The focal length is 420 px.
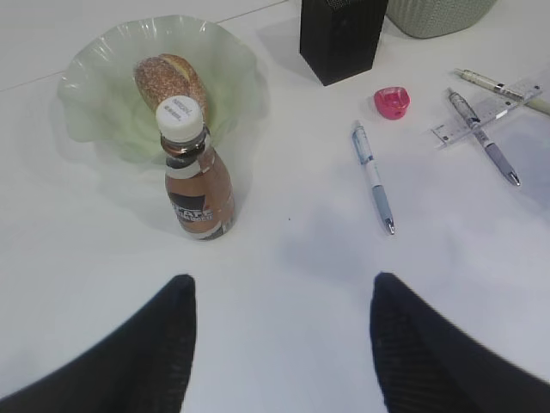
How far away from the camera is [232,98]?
49.8 cm

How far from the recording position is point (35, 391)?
0.067 meters

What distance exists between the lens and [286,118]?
1.678 feet

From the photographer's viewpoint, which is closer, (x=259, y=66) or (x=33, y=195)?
(x=33, y=195)

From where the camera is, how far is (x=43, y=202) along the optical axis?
1.478 ft

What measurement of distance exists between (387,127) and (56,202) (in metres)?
0.378

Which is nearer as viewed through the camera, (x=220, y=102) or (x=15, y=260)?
(x=15, y=260)

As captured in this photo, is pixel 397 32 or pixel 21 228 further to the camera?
pixel 397 32

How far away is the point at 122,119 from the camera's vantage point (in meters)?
0.503

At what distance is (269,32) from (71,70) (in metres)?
0.263

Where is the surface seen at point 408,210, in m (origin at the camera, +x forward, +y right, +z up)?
(0.447, 0.140, -0.019)

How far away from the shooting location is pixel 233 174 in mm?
470

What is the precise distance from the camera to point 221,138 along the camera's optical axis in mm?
466

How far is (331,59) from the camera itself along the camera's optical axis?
0.506 metres

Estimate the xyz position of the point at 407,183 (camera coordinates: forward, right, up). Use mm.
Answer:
(464, 144, 9)

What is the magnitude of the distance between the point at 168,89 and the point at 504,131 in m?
0.387

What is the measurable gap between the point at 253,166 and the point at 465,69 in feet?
1.025

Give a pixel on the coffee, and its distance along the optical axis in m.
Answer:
(196, 175), 0.340 m
